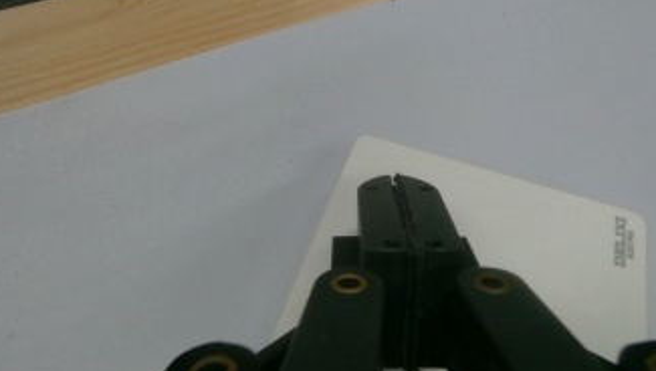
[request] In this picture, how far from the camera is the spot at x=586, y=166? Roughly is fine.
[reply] Somewhere near 15 cm.
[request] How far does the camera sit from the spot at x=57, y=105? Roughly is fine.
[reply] Close to 17 cm.
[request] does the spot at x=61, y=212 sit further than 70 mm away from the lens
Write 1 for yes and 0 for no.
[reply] 1
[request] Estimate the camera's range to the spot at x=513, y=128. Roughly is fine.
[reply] Roughly 16 cm from the viewpoint.
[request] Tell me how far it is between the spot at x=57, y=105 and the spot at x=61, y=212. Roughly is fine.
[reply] approx 5 cm
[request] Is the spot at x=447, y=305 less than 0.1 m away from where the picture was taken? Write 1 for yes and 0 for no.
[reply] 1
